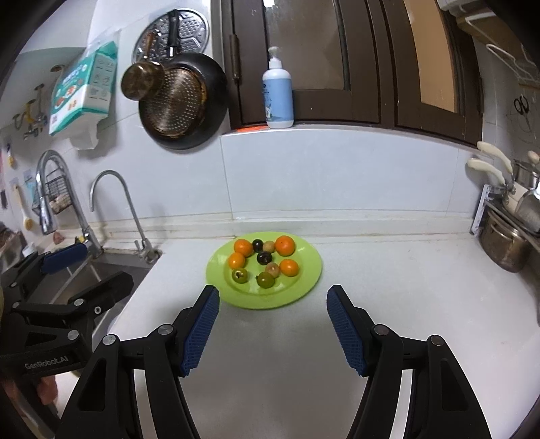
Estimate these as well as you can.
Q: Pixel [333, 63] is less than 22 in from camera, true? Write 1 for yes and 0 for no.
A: 1
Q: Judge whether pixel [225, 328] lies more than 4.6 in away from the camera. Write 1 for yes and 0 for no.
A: 1
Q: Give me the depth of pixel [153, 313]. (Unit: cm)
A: 30.9 cm
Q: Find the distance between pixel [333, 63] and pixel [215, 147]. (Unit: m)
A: 0.349 m
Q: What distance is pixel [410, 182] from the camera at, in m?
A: 0.405 m
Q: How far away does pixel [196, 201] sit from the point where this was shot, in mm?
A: 485 mm
